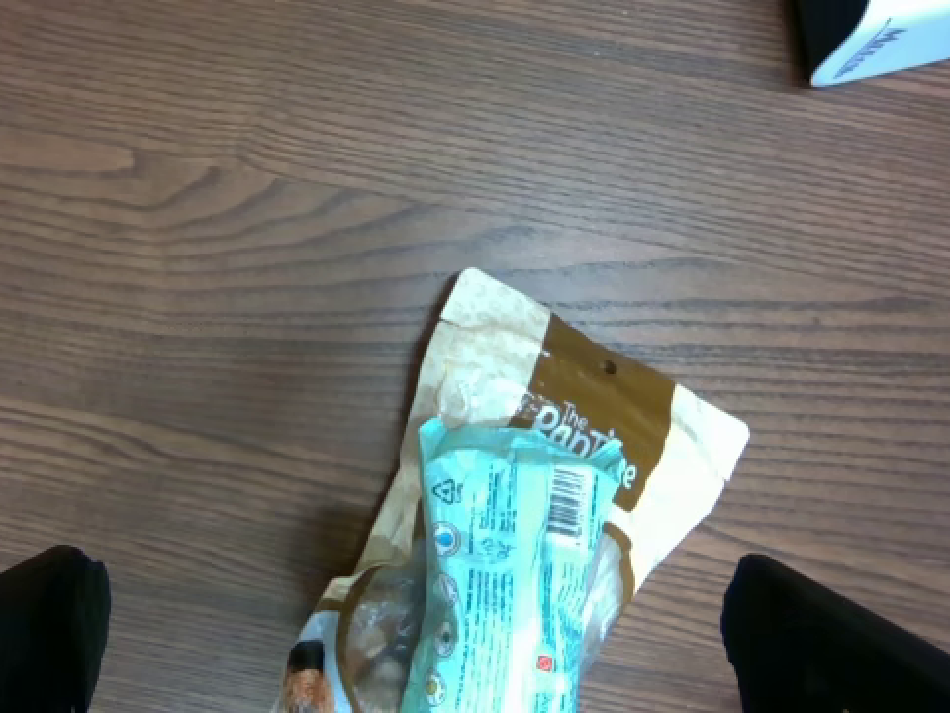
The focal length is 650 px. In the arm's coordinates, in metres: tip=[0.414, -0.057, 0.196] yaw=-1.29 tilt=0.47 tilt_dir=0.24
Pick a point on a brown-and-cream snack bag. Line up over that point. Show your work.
Brown-and-cream snack bag: at (513, 373)
Where the gripper would land: (392, 438)
Offset right in the picture ~ 0.048 m
Offset up in the picture ~ 0.030 m
Picture right, in the arm's axes = (cos(yaw), sin(yaw)) = (cos(-1.29), sin(-1.29)) = (0.277, -0.961)
Picture up, in the arm's axes = (-sin(yaw), cos(yaw)) = (0.961, 0.277)
Move = offset right * picture right + offset up * picture up = 0.048 * (0.277, -0.961) + 0.030 * (0.961, 0.277) = (0.042, -0.038) m
New position = tip + move = (0.414, -0.057) + (0.042, -0.038) = (0.456, -0.095) m
Distance to move = sqrt(0.042**2 + (-0.038)**2) = 0.057 m
Lined up before the move (within 0.02 m)? 0.057 >= 0.02, so no
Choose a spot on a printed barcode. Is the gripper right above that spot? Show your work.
Printed barcode: at (567, 517)
Where the gripper would land: (392, 438)
Offset right in the picture ~ 0.065 m
Offset up in the picture ~ -0.024 m
Picture right, in the arm's axes = (cos(yaw), sin(yaw)) = (cos(-1.29), sin(-1.29)) = (0.277, -0.961)
Picture up, in the arm's axes = (-sin(yaw), cos(yaw)) = (0.961, 0.277)
Move = offset right * picture right + offset up * picture up = 0.065 * (0.277, -0.961) + (-0.024) * (0.961, 0.277) = (-0.005, -0.069) m
New position = tip + move = (0.414, -0.057) + (-0.005, -0.069) = (0.409, -0.126) m
Distance to move = sqrt((-0.005)**2 + (-0.069)**2) = 0.069 m
Lined up (within 0.02 m)? 0.069 >= 0.02, so no
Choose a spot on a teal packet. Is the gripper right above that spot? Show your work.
Teal packet: at (517, 496)
Where the gripper would land: (392, 438)
Offset right in the picture ~ 0.047 m
Offset up in the picture ~ -0.016 m
Picture right, in the arm's axes = (cos(yaw), sin(yaw)) = (cos(-1.29), sin(-1.29)) = (0.277, -0.961)
Picture up, in the arm's axes = (-sin(yaw), cos(yaw)) = (0.961, 0.277)
Move = offset right * picture right + offset up * picture up = 0.047 * (0.277, -0.961) + (-0.016) * (0.961, 0.277) = (-0.002, -0.050) m
New position = tip + move = (0.414, -0.057) + (-0.002, -0.050) = (0.412, -0.107) m
Distance to move = sqrt((-0.002)**2 + (-0.050)**2) = 0.050 m
Lined up (within 0.02 m)? 0.050 >= 0.02, so no
